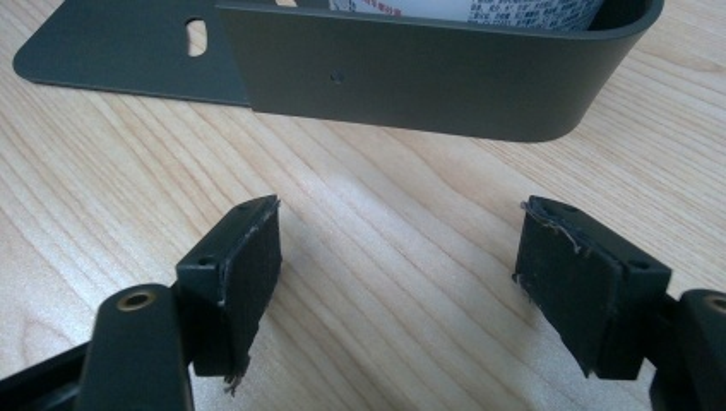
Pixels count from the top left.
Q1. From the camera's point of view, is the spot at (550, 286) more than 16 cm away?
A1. No.

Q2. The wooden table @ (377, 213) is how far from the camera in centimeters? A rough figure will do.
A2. About 11 cm.

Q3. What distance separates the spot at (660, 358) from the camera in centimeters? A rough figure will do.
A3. Close to 6 cm.

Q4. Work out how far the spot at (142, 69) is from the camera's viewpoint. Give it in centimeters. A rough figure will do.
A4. Looks like 14 cm.

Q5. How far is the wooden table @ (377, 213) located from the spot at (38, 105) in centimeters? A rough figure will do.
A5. My estimate is 13 cm.

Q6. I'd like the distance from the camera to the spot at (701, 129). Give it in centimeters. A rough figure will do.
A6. Roughly 13 cm.

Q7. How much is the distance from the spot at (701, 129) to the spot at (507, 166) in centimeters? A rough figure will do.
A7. 7 cm or so.

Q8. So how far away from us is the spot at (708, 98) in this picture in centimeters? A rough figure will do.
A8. Around 14 cm.

